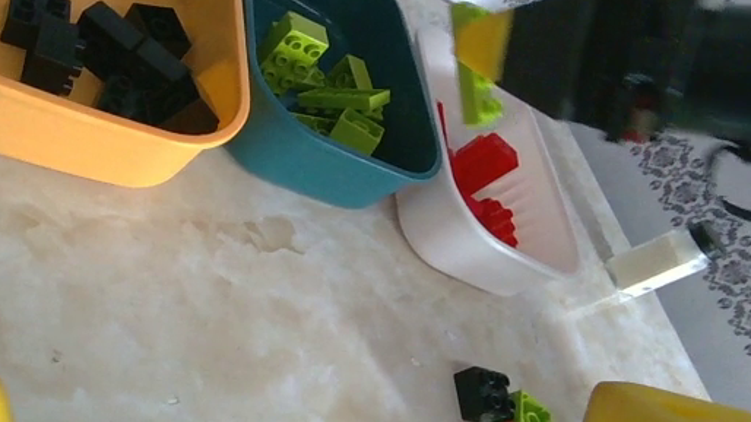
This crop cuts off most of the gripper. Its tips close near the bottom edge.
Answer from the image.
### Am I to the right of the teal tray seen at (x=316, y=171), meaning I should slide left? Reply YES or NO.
NO

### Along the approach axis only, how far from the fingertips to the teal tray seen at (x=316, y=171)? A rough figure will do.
26 cm

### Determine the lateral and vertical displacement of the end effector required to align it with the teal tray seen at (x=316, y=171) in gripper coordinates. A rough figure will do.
right: 1 cm, down: 7 cm

